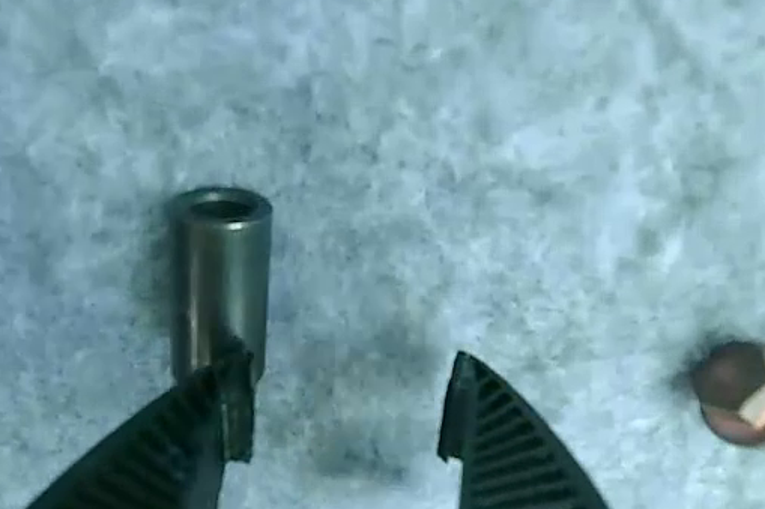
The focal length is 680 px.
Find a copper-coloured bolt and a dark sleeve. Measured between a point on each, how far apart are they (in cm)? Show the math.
Copper-coloured bolt: pixel (734, 391), depth ≈ 12.4 cm
Dark sleeve: pixel (220, 278), depth ≈ 11.6 cm
Offset in the image plane ≈ 9.5 cm
Depth offset = 12.4 − 11.6 = 0.8 cm
Total distance = √(offset in the image plane² + depth offset²) = √(9.5² + 0.8²) = 9.5 cm
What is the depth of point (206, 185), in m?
0.123
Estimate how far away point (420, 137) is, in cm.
11.7
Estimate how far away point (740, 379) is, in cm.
12.4
